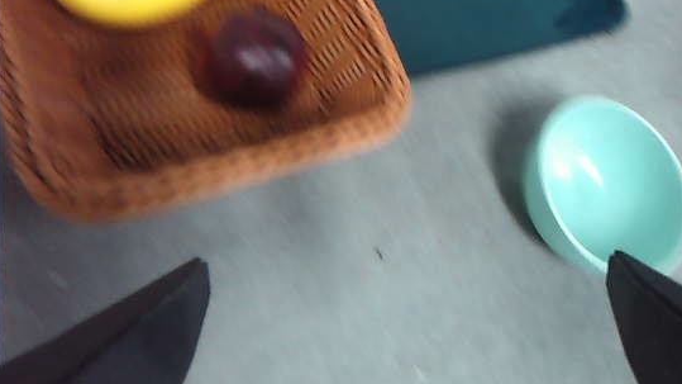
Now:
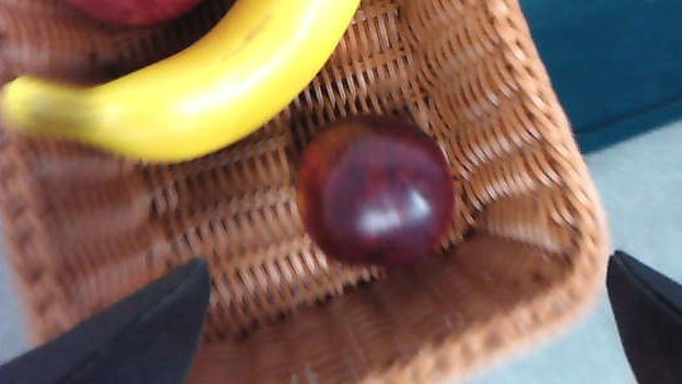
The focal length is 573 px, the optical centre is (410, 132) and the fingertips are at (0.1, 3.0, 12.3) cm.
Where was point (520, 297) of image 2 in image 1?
[346, 115]
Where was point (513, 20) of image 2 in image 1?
out of view
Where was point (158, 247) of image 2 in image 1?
[86, 105]
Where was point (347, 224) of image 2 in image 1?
[231, 58]
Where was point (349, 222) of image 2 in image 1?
[233, 56]
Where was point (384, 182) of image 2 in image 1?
[258, 34]
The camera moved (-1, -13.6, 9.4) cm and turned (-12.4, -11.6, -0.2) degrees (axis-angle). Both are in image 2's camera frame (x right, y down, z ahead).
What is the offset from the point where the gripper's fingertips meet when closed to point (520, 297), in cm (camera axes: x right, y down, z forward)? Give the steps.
In image 1: (346, 115)
Lens distortion: small
Corrected for the turn = (346, 115) rotated by (12.4, 11.6, 0.2) degrees = (463, -12)
Disparity in y = -12 − 297 = -309 px
Pixels from centre = -12 − 132 = -144 px
Depth = (focal length × move down − pixels from centre × move ahead) / disparity = (573 × (-13.6) − (-144) × 9.4) / (-309) = (-7792.8 − (-1353.6)) / (-309) = -6439.2 / (-309) = 20.8 cm
Right of the camera = (x − centre x) × depth / focal length = (520 − 410) × 20.8 / 573 = 4.0 cm
Down from the camera = (y − centre y) × depth / focal length = (297 − 132) × 20.8 / 573 = 6.0 cm
From the fingertips = (right, down, depth) − fingertips = (4.0, 6.0, 20.8) − (0.1, 3.0, 12.3) = (3.9, 3.0, 8.5) cm
Between the fingers? no
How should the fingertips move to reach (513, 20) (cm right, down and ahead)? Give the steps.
In image 1: out of view, so can't triangulate
Estimated depth ≈ 23.1 cm
Right of the camera = (x − centre x) × depth / focal length = (513 − 410) × 23.1 / 573 = 4.2 cm
Down from the camera = (y − centre y) × depth / focal length = (20 − 132) × 23.1 / 573 = -4.5 cm
From the fingertips = (right, down, depth) − fingertips = (4.2, -4.5, 23.1) − (0.1, 3.0, 12.3) = (4.1, -7.5, 10.8) cm
Between the fingers? no
